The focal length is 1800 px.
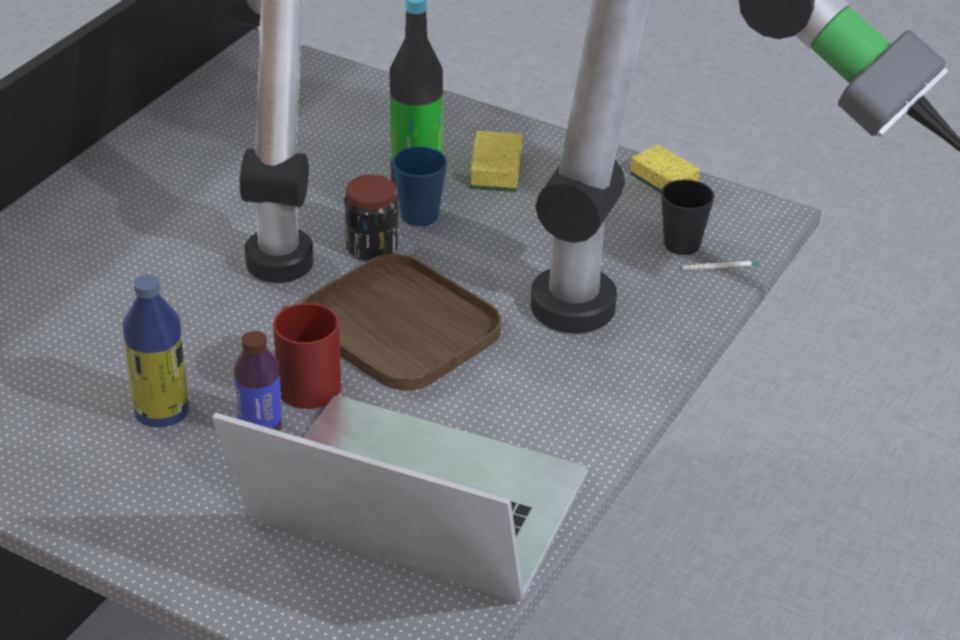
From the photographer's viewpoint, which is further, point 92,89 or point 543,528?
point 92,89

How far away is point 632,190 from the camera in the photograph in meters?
2.663

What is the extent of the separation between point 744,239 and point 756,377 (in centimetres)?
118.5

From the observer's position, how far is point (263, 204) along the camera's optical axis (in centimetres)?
241.1

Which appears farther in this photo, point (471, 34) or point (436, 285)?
point (471, 34)

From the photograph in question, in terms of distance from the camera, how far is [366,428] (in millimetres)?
2222

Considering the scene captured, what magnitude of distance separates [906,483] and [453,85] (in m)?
1.699

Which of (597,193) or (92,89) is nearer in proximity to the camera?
(597,193)

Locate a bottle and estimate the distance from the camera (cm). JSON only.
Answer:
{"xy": [155, 357], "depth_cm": 216.4}

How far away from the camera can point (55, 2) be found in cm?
489.5

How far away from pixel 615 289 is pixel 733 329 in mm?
167

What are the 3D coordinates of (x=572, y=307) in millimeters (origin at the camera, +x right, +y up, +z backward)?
(122, 17, -2383)

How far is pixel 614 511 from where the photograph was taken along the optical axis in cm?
340.1

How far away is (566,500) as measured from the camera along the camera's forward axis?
6.989 ft

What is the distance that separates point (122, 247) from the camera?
2.526 meters

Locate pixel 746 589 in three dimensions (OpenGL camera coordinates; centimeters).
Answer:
(48.1, -48.7, -325.2)

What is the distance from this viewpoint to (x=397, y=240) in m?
2.519

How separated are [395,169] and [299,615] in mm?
762
